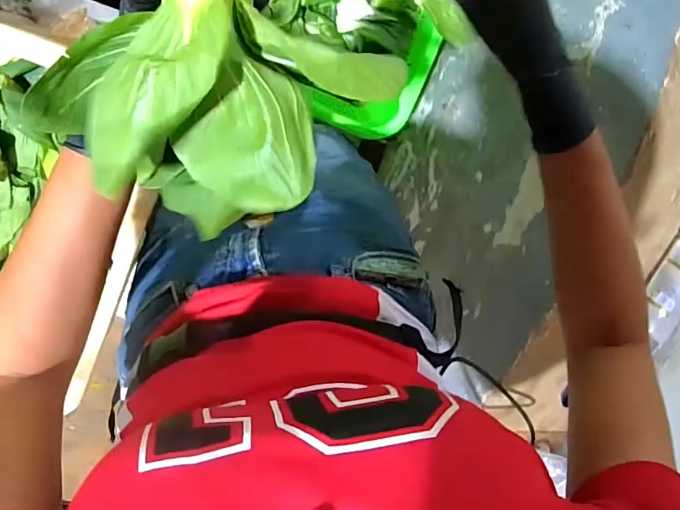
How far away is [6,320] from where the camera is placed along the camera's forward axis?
26.0 centimetres

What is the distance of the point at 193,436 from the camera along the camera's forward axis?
0.20m

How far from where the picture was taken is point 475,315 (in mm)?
685

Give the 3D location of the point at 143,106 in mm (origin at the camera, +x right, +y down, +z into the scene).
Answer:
(-96, -75, 228)

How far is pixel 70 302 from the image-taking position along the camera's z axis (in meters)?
0.28

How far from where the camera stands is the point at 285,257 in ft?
1.40

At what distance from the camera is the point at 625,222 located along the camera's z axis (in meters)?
0.31

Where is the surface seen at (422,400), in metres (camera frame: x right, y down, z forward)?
(0.041, 0.067, 0.228)

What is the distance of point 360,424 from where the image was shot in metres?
0.21

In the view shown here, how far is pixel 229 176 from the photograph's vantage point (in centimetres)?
24.0

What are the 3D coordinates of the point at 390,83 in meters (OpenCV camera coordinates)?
(0.030, -0.092, 0.261)

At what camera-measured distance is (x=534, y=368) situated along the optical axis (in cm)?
58.5
